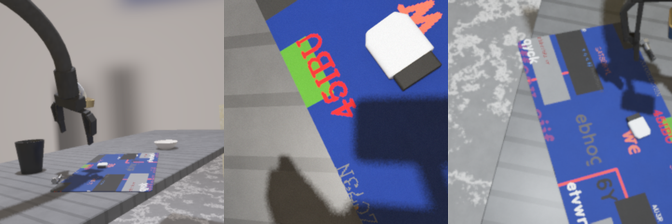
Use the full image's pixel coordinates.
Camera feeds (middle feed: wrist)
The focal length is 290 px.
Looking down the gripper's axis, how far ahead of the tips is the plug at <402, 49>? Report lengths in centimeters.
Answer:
Roughly 10.5cm.
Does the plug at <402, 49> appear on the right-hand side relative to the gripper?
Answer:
yes
